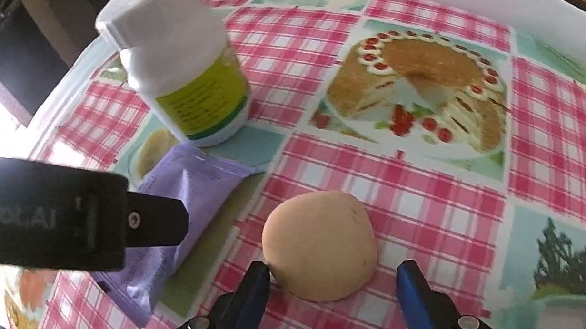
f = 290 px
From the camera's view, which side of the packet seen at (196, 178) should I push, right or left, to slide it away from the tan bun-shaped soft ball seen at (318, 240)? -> right
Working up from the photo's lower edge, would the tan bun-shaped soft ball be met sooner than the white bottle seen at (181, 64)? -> yes
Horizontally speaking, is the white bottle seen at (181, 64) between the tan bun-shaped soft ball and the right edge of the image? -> no
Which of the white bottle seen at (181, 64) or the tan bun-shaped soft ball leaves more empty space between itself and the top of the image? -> the tan bun-shaped soft ball
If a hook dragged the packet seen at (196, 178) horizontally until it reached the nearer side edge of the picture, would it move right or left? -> left
